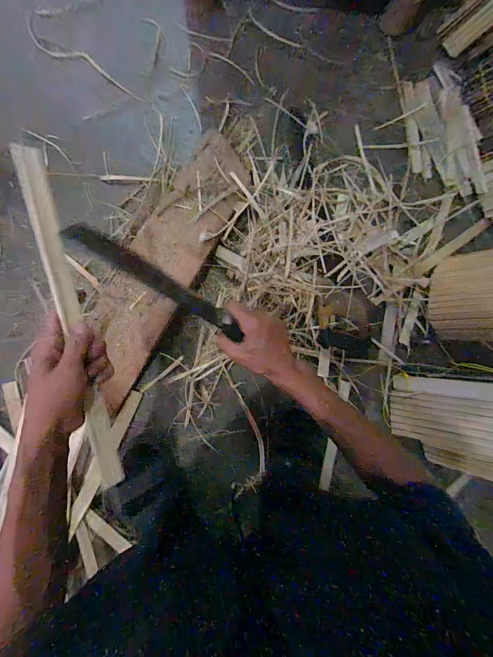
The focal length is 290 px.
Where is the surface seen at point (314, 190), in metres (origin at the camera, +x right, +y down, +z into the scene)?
(0.132, -0.268, 0.555)

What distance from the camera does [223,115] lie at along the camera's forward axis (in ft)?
1.921

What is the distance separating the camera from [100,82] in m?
0.564

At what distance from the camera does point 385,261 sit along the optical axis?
0.585m

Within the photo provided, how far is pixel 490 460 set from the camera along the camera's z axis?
514 millimetres

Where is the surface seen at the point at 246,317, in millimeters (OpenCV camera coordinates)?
(0, -22, 569)

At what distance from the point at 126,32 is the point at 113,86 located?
12.7 cm

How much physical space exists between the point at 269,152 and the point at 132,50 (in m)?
0.348

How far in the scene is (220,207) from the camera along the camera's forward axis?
525 millimetres

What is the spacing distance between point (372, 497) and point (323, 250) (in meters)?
0.440

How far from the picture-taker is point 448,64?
659 millimetres

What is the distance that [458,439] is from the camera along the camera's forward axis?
1.796ft

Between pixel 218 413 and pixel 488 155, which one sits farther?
pixel 488 155

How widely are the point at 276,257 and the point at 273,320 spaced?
0.119 metres

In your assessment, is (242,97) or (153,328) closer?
(153,328)

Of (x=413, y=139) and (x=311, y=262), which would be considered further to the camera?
(x=413, y=139)

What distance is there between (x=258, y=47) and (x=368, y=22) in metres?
0.240

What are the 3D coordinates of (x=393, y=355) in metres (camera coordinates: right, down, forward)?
(0.302, 0.056, 0.590)

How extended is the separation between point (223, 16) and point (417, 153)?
49.5 cm

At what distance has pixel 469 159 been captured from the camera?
630 mm

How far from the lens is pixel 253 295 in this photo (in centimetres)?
55.6
